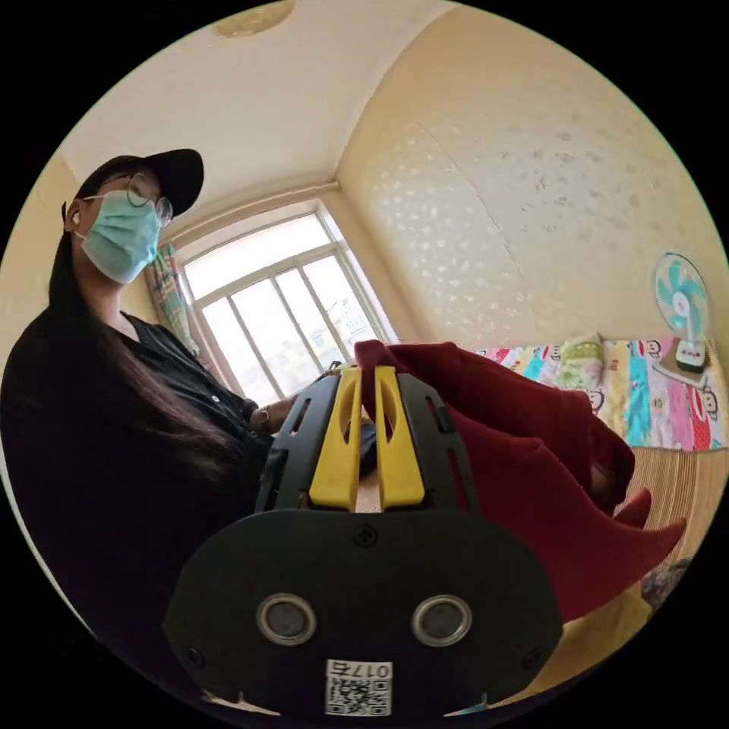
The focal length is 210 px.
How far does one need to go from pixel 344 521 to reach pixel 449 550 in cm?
2.8

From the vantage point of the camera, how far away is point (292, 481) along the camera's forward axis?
0.063m

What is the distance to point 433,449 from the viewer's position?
7.3cm

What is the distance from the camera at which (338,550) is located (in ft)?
0.136

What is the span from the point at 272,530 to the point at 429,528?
41 mm

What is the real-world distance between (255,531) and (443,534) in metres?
0.049

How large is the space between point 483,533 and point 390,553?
25mm

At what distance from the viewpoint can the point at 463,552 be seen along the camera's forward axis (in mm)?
39

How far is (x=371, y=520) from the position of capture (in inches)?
1.89

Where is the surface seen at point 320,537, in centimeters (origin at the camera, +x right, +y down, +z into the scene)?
(-1.2, 4.1, 4.4)

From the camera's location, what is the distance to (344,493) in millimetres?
61

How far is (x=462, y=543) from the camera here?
1.61 inches

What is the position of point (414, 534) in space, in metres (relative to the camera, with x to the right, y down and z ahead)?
(0.012, 0.041, 0.044)

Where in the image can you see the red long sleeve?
(524,463)

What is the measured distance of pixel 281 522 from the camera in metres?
0.046
